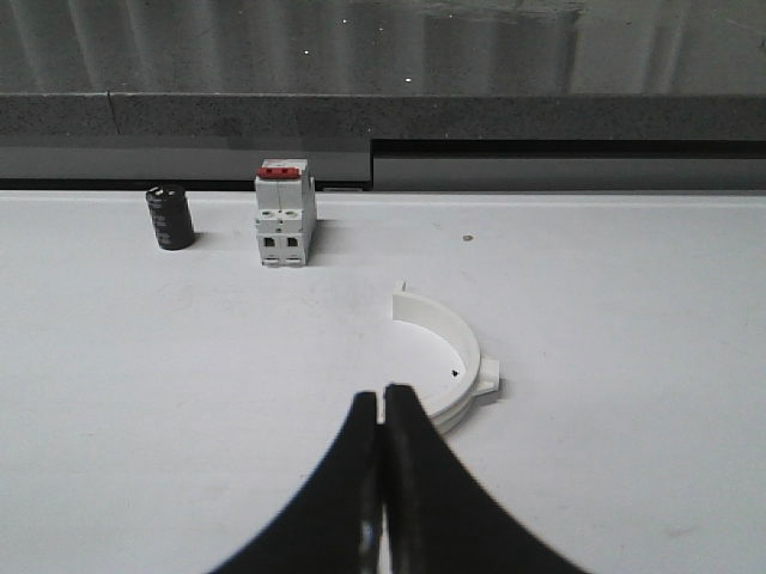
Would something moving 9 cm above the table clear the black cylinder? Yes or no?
Yes.
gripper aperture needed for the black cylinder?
2.8 cm.
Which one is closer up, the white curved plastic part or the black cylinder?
The white curved plastic part.
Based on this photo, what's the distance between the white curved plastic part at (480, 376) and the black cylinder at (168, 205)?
27.9 cm.
